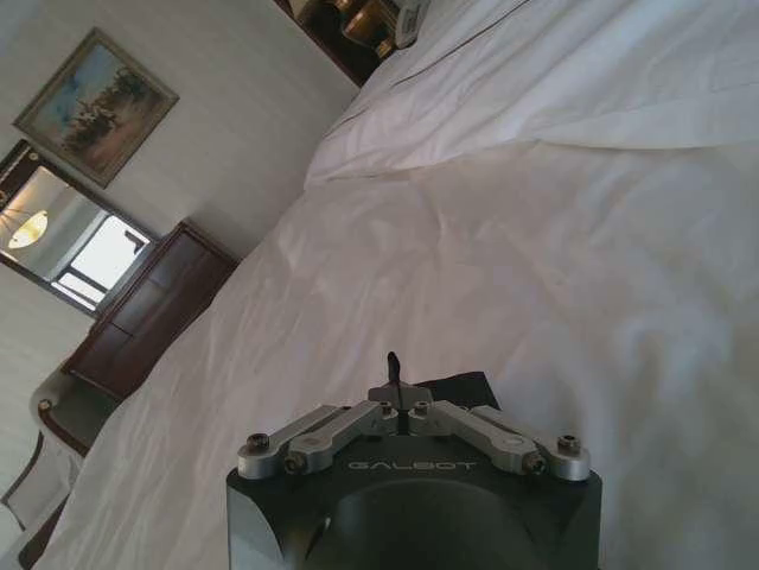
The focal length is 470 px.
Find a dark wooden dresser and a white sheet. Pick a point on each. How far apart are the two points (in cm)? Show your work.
Dark wooden dresser: pixel (178, 279), depth ≈ 278.3 cm
White sheet: pixel (571, 270), depth ≈ 31.4 cm
Offset in the image plane ≈ 131.1 cm
Depth offset = 278.3 − 31.4 = 246.9 cm
Total distance = √(offset in the image plane² + depth offset²) = √(131.1² + 246.9²) = 279.5 cm
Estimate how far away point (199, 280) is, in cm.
282.2
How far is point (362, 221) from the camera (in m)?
0.737
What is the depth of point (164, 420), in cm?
87.8
